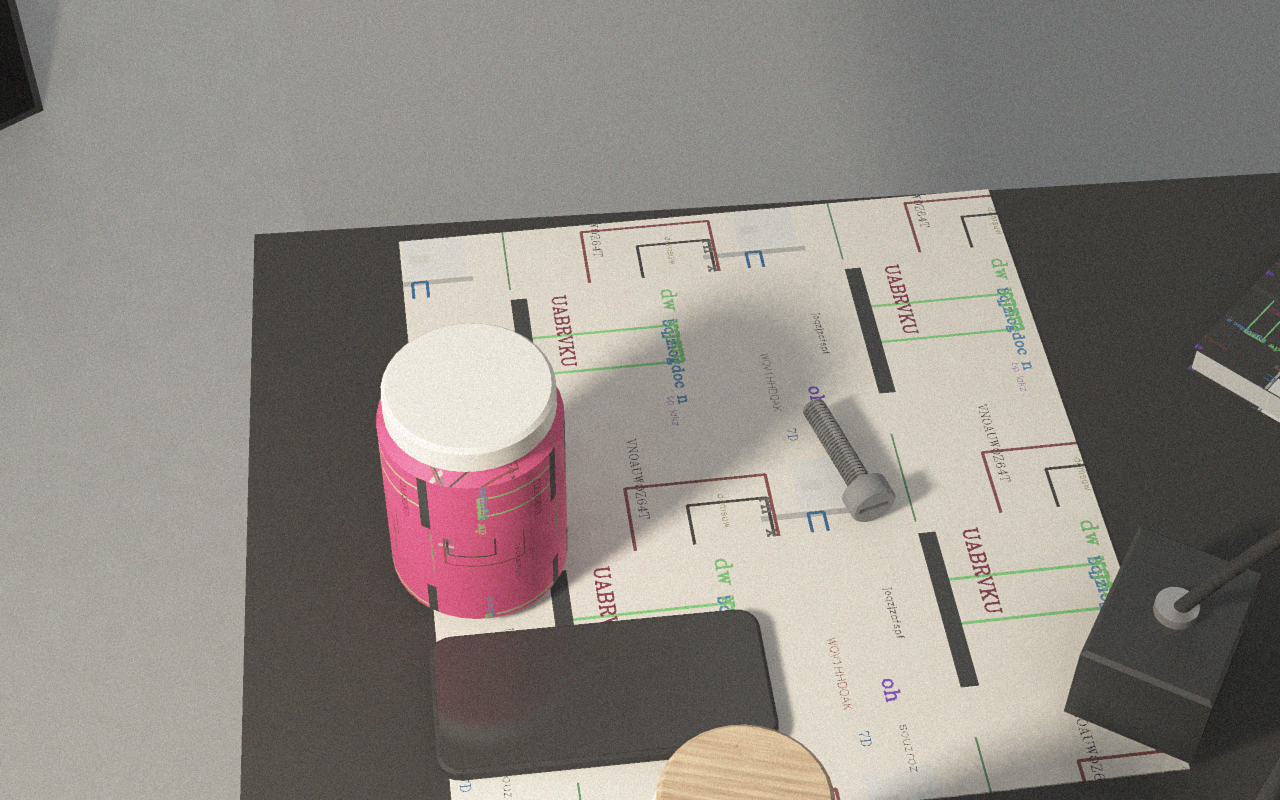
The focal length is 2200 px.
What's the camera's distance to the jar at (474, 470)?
91.7 cm.
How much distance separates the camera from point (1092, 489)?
105.2 cm.
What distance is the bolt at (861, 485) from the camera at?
102.4 cm.
